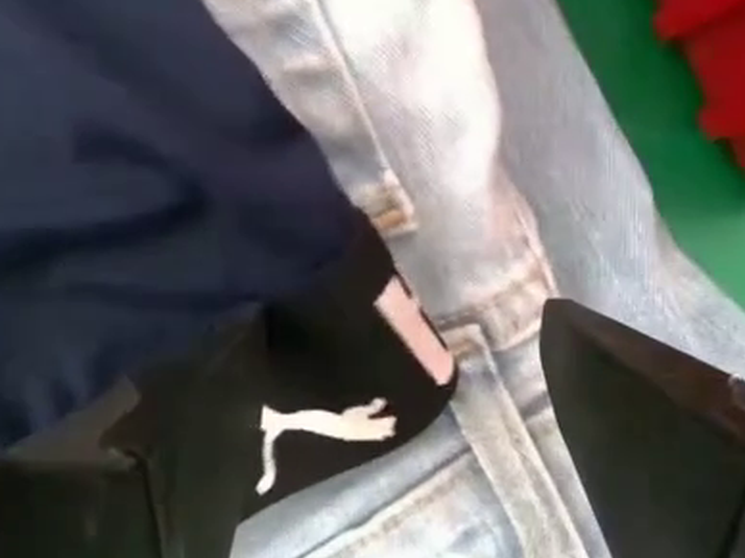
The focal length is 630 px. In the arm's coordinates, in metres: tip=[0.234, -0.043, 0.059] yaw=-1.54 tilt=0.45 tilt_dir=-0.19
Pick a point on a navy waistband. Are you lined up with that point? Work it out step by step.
Navy waistband: at (208, 236)
Spot straight below the gripper: (386, 337)
Gap right in the image ≈ -0.035 m
Gap up in the image ≈ 0.020 m
Image right, in the arm's axes = (cos(yaw), sin(yaw)) = (cos(-1.54), sin(-1.54)) = (0.031, -1.000)
Image up, in the arm's axes = (-sin(yaw), cos(yaw)) = (1.000, 0.031)
Move = gap right × image right + gap up × image up = -0.035 × (0.031, -1.000) + 0.020 × (1.000, 0.031) = (0.019, 0.036) m
Goal = tip + move = (0.234, -0.043) + (0.019, 0.036) = (0.253, -0.007) m
Length of the move = √(0.019² + 0.036²) = 0.041 m
Lined up (within 0.02 m)? 0.041 ≥ 0.02, so no
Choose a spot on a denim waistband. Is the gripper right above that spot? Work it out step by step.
Denim waistband: at (467, 323)
Spot straight below the gripper: (386, 337)
Gap right in the image ≈ 0.021 m
Gap up in the image ≈ 0.001 m
Image right, in the arm's axes = (cos(yaw), sin(yaw)) = (cos(-1.54), sin(-1.54)) = (0.031, -1.000)
Image up, in the arm's axes = (-sin(yaw), cos(yaw)) = (1.000, 0.031)
Move = gap right × image right + gap up × image up = 0.021 × (0.031, -1.000) + 0.001 × (1.000, 0.031) = (0.002, -0.021) m
Goal = tip + move = (0.234, -0.043) + (0.002, -0.021) = (0.236, -0.064) m
Length of the move = √(0.002² + (-0.021)²) = 0.021 m
Lined up (within 0.02 m)? 0.021 ≥ 0.02, so no
